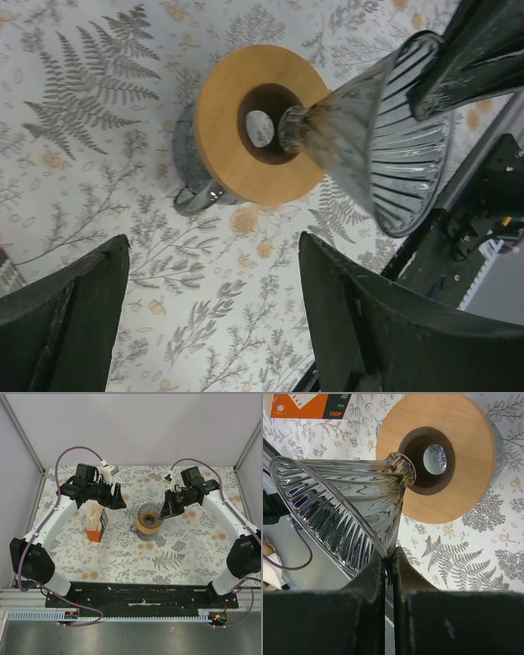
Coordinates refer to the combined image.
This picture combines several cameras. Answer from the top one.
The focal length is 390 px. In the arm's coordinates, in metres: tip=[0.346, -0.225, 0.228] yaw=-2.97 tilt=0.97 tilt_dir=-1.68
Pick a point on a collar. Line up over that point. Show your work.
Collar: pixel (227, 125)
Going straight down, the gripper lands at: (128, 227)
Error right in the picture ≈ 0.052 m
Error up in the picture ≈ 0.074 m
Picture right, in the arm's axes = (cos(yaw), sin(yaw)) = (cos(-2.97), sin(-2.97)) = (-0.985, -0.171)
Picture up, in the arm's axes = (-sin(yaw), cos(yaw)) = (0.171, -0.985)
Move = error right · picture right + error up · picture up = 0.052 · (-0.985, -0.171) + 0.074 · (0.171, -0.985) = (-0.039, -0.082) m
Goal = tip + move = (0.346, -0.225) + (-0.039, -0.082) = (0.307, -0.307) m
Length of the move = √((-0.039)² + (-0.082)²) = 0.091 m
Lined up to begin with (within 0.02 m)? 0.091 ≥ 0.02, so no
